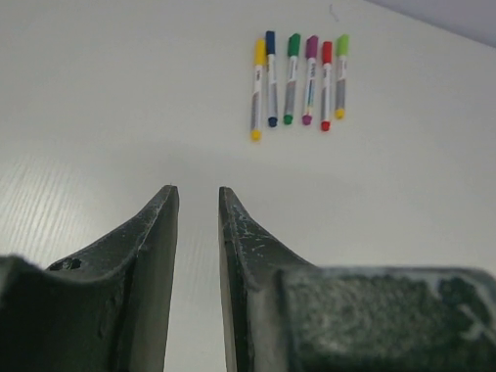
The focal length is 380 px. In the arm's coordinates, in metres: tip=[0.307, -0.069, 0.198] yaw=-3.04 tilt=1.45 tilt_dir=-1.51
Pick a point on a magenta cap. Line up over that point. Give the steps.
Magenta cap: at (311, 42)
Going straight down, the gripper lands at: (147, 295)
Gap right in the image ≈ 0.175 m
Gap up in the image ≈ 0.318 m
Image right, in the arm's axes = (cos(yaw), sin(yaw)) = (cos(-3.04), sin(-3.04)) = (-0.995, -0.101)
Image up, in the arm's axes = (-sin(yaw), cos(yaw)) = (0.101, -0.995)
Move = gap right × image right + gap up × image up = 0.175 × (-0.995, -0.101) + 0.318 × (0.101, -0.995) = (-0.142, -0.334) m
New position = tip + move = (0.307, -0.069) + (-0.142, -0.334) = (0.165, -0.403) m
Length of the move = √((-0.142)² + (-0.334)²) = 0.363 m
Lined up before the move (within 0.02 m)? 0.363 ≥ 0.02, so no
